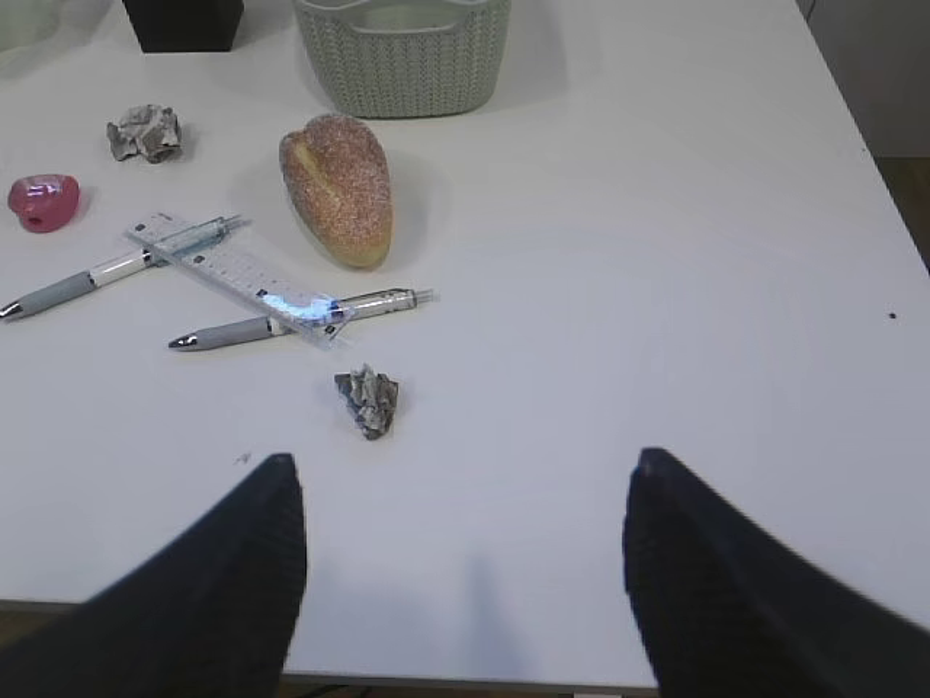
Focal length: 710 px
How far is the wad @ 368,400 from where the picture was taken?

Roughly 0.359 m

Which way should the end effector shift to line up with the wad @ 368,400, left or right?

Left

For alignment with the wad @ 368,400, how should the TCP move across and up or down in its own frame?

0.043 m left and 0.112 m down

